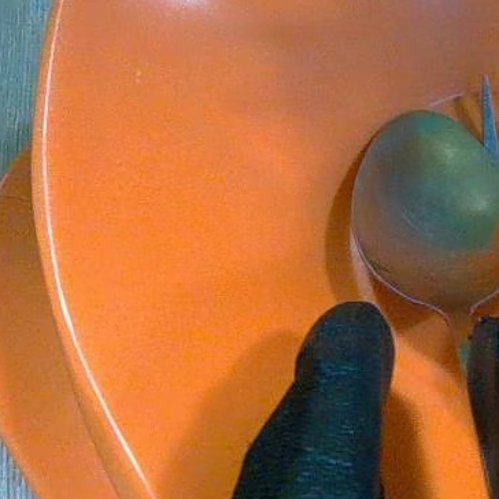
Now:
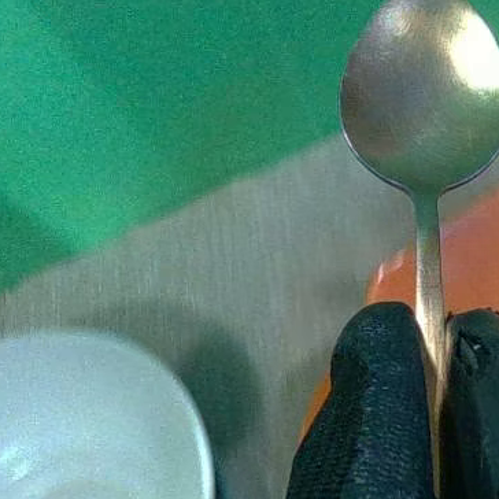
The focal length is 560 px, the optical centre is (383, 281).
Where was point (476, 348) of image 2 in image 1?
on the gripper
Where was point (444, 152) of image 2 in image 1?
moved
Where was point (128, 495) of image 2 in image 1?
out of view
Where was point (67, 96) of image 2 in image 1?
out of view
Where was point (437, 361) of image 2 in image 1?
moved
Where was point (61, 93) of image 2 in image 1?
out of view
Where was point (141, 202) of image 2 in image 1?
out of view
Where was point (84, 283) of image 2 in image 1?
out of view
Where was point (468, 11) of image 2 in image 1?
out of view
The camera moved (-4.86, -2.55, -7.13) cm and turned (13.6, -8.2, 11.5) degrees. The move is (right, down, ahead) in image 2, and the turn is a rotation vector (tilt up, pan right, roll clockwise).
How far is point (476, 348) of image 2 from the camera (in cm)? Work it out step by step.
Match in image 1: it moves with the camera, so can't triangulate
Depth by eye ≈ 7.9 cm
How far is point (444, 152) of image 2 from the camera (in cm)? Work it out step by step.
Match in image 1: it moved, so can't triangulate
Depth by eye ≈ 12.3 cm
